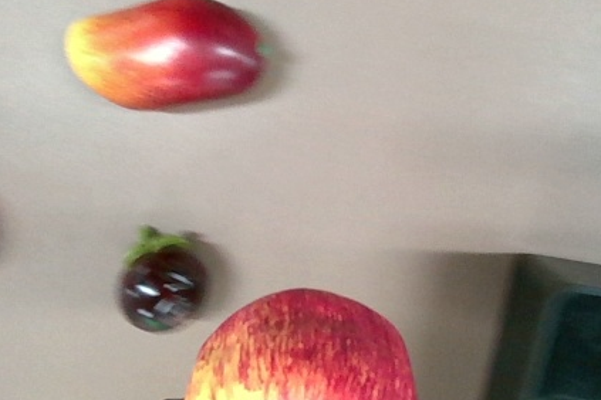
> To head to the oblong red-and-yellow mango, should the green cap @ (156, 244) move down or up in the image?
up
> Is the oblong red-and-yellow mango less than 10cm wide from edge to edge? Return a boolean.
true
